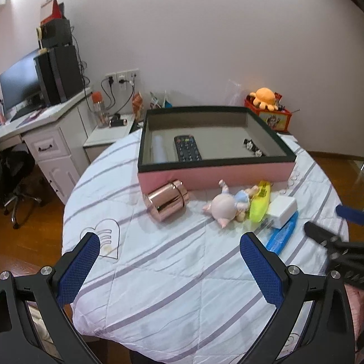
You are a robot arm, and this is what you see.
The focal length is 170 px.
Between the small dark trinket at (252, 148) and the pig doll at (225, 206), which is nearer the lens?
the pig doll

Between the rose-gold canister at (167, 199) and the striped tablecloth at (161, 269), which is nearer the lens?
the striped tablecloth

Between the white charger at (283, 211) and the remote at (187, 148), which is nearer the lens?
the white charger

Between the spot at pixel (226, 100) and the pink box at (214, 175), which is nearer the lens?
the pink box at (214, 175)

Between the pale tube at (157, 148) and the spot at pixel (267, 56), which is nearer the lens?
the pale tube at (157, 148)

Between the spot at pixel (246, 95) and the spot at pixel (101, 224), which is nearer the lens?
the spot at pixel (101, 224)

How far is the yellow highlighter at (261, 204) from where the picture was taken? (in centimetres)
23.1 centimeters

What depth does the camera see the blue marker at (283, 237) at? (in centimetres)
20.3 centimeters

